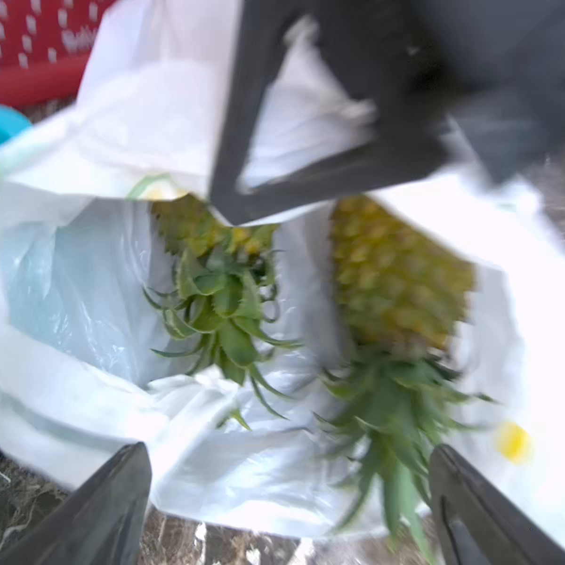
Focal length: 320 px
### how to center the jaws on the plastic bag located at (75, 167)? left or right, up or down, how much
left: 7.2 cm, then up: 7.2 cm

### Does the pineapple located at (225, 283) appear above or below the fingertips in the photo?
above

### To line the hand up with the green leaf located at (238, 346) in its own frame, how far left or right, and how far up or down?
left: 3.0 cm, then down: 3.6 cm

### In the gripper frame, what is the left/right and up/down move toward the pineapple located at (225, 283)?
left: 3.7 cm, then up: 0.1 cm

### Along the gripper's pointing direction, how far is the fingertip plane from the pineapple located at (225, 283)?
10.9 cm

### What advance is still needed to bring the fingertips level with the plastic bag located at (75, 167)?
5.0 cm

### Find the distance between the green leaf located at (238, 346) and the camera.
20.0 cm

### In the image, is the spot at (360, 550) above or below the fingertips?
below

